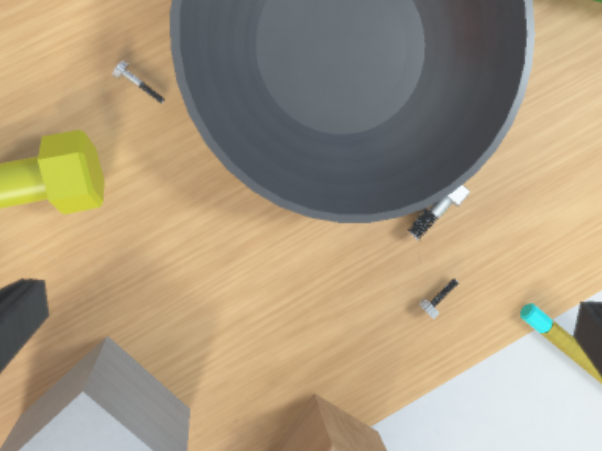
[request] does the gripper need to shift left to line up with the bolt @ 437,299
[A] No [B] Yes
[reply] [A]
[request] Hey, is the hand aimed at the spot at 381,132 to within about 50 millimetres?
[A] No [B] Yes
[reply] [B]
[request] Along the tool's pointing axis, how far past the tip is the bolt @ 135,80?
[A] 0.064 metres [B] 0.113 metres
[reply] [B]
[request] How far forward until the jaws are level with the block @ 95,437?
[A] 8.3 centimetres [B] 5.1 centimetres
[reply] [B]
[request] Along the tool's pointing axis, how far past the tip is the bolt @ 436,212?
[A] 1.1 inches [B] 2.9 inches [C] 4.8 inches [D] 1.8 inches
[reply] [C]
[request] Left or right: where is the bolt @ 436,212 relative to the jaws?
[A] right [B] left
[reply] [A]
